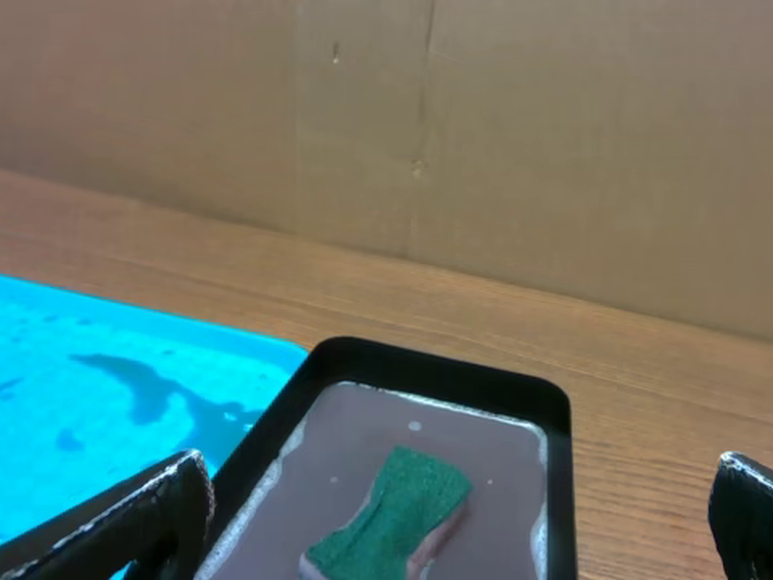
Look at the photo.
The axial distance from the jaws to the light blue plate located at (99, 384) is 230 mm.
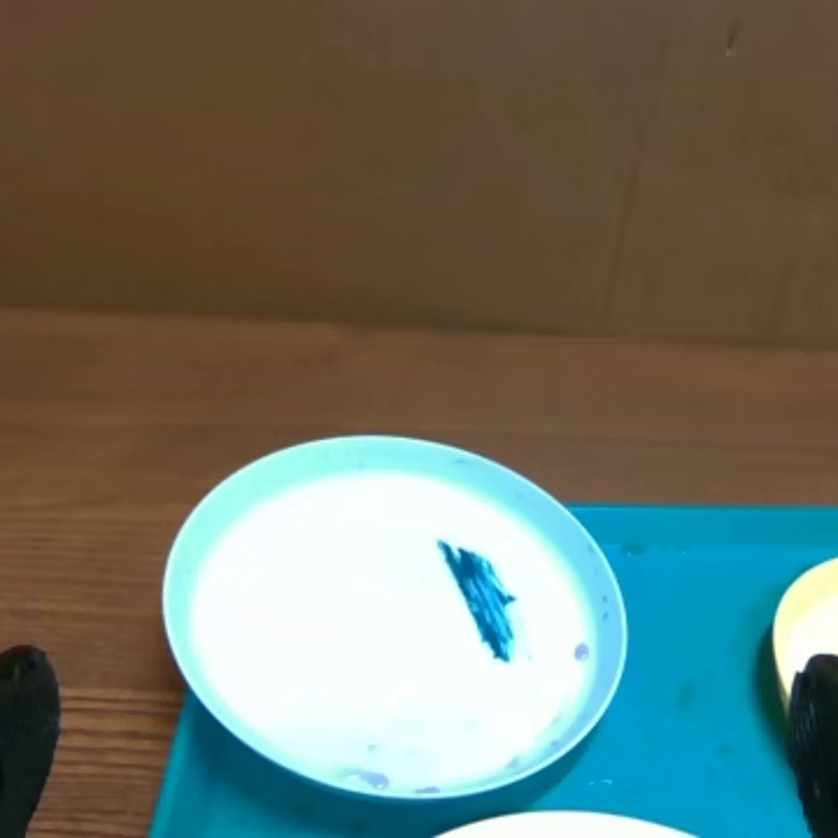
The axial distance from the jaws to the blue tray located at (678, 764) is 121 mm.
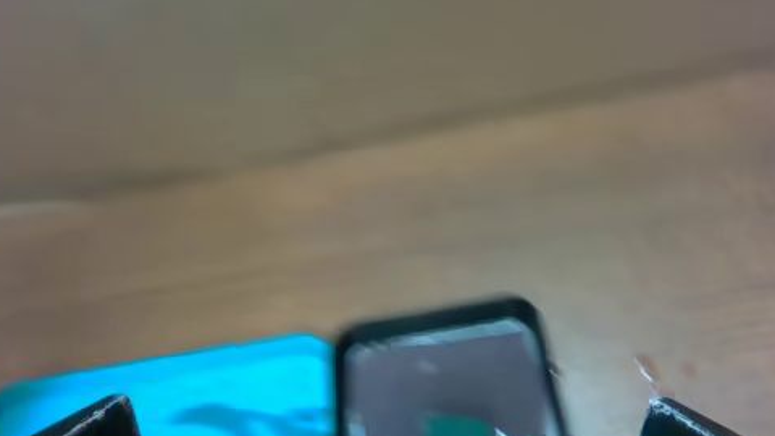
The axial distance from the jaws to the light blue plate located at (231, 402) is 314 mm.
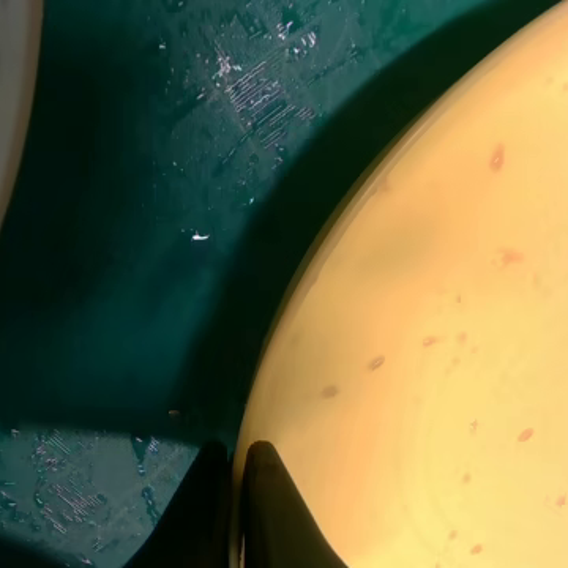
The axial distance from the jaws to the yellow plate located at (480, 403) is 16 mm.
